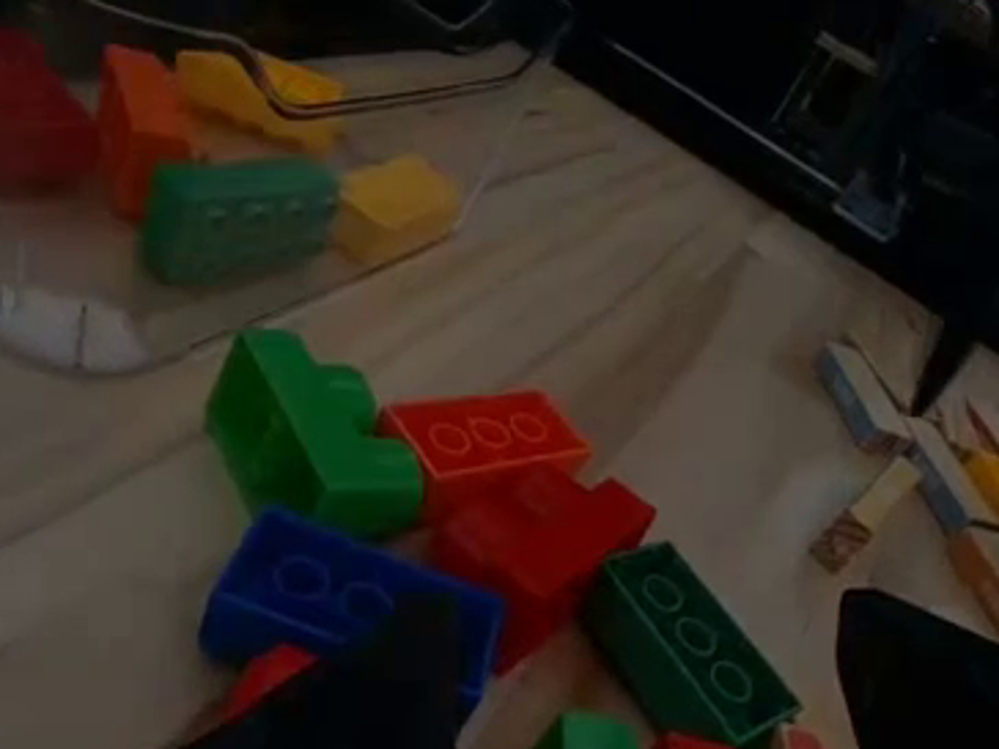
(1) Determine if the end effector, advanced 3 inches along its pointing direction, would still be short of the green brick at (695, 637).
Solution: Yep
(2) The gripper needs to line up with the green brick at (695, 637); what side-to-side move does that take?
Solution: 0.024 meters to the right
